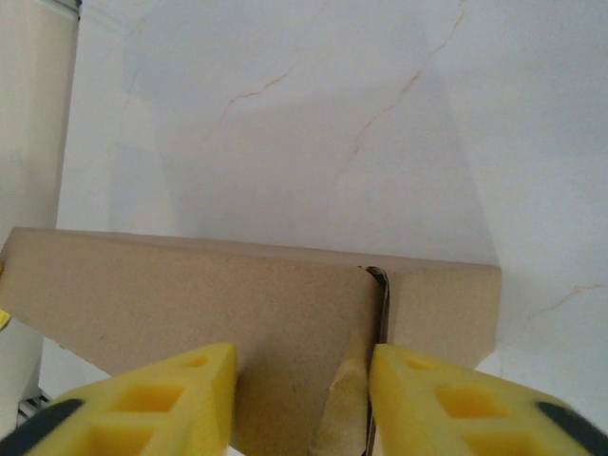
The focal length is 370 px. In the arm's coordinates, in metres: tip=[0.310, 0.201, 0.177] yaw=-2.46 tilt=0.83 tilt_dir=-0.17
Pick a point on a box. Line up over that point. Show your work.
Box: pixel (127, 301)
Spot straight below the gripper: (307, 361)
Gap right in the image ≈ -0.092 m
Gap up in the image ≈ 0.010 m
Image right, in the arm's axes = (cos(yaw), sin(yaw)) = (cos(-2.46), sin(-2.46)) = (-0.777, -0.630)
Image up, in the arm's axes = (-sin(yaw), cos(yaw)) = (0.630, -0.777)
Move = gap right × image right + gap up × image up = -0.092 × (-0.777, -0.630) + 0.010 × (0.630, -0.777) = (0.078, 0.050) m
Target = tip + move = (0.310, 0.201) + (0.078, 0.050) = (0.388, 0.251) m
Length of the move = √(0.078² + 0.050²) = 0.093 m
Lined up to begin with (within 0.02 m)? 0.093 ≥ 0.02, so no
